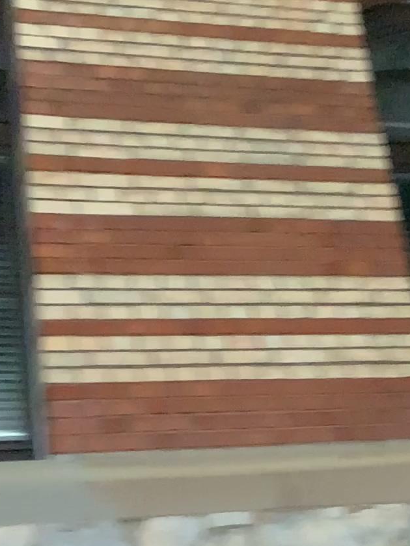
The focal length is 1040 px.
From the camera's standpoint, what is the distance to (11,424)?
441 cm

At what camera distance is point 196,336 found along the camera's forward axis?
173 inches

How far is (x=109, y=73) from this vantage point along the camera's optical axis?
4.93 metres

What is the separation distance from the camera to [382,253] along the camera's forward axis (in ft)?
15.6

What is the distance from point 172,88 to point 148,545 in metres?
2.20

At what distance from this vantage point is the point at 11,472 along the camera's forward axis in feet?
12.7

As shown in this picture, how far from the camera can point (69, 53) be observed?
495 centimetres

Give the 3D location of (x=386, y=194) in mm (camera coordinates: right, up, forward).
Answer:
(852, 363, 4923)

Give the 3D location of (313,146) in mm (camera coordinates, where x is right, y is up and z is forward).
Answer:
(512, 592, 4977)

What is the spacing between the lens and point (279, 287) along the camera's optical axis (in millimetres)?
4576

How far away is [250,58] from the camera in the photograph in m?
5.13

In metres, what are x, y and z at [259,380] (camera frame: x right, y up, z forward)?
(0.23, -0.45, 4.34)

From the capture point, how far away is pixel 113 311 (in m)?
4.35
